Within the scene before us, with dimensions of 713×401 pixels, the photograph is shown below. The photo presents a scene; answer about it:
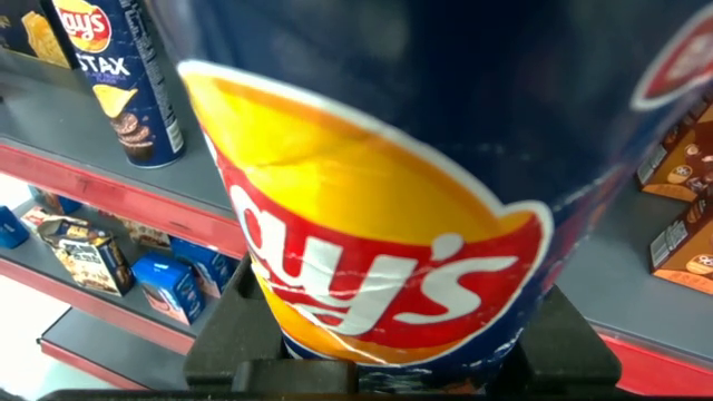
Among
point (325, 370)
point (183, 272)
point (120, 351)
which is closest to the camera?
point (325, 370)

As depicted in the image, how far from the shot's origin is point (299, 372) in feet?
0.224

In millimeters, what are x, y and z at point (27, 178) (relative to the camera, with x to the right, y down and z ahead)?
(-413, -26, 454)

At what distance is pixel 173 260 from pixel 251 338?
664mm

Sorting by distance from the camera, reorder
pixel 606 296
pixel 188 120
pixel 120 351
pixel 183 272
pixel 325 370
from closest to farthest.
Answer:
pixel 325 370 < pixel 606 296 < pixel 188 120 < pixel 183 272 < pixel 120 351

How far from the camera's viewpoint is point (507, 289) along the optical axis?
0.190 feet

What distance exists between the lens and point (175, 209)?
0.389 metres

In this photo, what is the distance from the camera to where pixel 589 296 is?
32.0 cm

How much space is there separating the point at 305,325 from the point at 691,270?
392mm

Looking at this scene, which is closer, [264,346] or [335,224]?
[335,224]

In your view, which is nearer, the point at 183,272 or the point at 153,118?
the point at 153,118

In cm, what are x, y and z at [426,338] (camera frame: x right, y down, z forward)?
(1.3, 2.5, 6.5)

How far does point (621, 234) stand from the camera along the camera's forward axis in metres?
0.366

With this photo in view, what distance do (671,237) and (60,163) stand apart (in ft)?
2.102

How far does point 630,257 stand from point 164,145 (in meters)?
0.494

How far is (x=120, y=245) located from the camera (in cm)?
71.0

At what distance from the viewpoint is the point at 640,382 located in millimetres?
303

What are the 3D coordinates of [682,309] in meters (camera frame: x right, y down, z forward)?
(0.286, 0.096, 0.315)

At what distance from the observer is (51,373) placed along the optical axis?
106.0 centimetres

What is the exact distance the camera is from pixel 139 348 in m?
1.030

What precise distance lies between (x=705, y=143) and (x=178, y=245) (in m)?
0.754

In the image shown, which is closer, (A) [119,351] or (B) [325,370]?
(B) [325,370]
